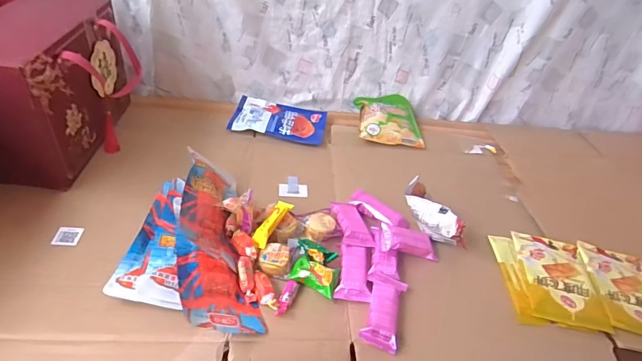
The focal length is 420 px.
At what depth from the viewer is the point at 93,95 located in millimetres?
646

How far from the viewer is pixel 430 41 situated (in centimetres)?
83.1

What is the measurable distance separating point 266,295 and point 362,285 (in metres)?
0.119

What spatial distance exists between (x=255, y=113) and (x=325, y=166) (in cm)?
18.1

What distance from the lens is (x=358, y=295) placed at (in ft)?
1.693

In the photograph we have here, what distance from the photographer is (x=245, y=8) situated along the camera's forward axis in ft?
2.473

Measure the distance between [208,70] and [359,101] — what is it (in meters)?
0.313

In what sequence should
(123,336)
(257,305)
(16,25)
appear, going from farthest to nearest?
(16,25) → (257,305) → (123,336)

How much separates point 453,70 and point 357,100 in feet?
0.683

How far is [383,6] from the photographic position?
0.781m

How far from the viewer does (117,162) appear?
0.678m

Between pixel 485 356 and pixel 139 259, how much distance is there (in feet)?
1.454

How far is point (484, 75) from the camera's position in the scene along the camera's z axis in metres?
0.874

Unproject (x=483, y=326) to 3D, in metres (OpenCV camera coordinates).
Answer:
(0.207, 0.185, 0.529)

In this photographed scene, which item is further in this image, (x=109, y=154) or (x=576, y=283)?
(x=109, y=154)

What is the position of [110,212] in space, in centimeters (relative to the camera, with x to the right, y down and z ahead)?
(-29.8, 4.6, 58.8)

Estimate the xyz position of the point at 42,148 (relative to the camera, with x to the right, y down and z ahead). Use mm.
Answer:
(-376, -44, 560)

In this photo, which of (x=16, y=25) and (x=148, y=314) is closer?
(x=148, y=314)

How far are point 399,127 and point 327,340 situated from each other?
0.461 meters

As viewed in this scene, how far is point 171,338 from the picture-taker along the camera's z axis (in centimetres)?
45.4

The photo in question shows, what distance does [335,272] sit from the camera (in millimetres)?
534

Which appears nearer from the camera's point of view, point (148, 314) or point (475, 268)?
point (148, 314)

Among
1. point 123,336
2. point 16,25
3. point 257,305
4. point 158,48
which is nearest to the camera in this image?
point 123,336
